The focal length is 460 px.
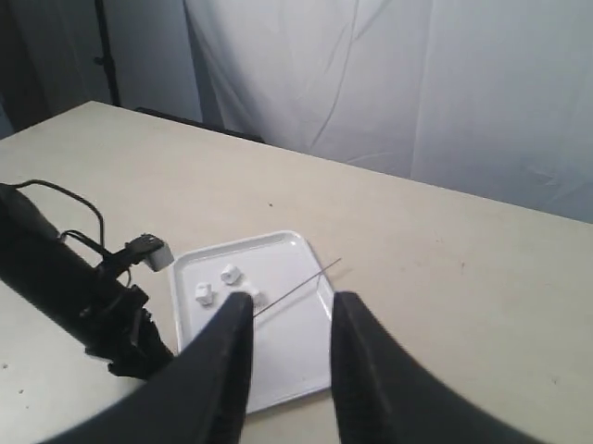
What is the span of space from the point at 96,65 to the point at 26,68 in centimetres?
40.0

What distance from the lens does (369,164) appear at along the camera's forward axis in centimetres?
99.2

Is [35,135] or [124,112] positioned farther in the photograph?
[124,112]

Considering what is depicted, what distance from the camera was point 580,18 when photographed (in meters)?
0.648

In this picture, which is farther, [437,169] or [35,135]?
[35,135]

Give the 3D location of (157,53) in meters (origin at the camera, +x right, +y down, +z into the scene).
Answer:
(-0.359, -0.389, 1.192)

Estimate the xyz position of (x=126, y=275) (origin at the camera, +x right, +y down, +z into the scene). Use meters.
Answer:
(-0.230, 0.099, 0.625)

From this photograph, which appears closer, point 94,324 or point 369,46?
point 94,324

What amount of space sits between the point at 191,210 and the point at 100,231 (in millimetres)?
147

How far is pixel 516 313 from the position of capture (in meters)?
0.553

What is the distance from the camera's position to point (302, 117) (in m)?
1.026

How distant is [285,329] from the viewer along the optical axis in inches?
21.26

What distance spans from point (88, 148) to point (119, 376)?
0.593 meters

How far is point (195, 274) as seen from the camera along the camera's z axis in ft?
2.036

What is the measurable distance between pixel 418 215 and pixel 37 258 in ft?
1.758

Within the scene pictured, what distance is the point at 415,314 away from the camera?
55.6 centimetres

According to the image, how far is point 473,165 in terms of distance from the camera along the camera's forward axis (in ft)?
2.808

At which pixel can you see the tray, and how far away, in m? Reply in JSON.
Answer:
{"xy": [292, 356], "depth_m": 0.510}
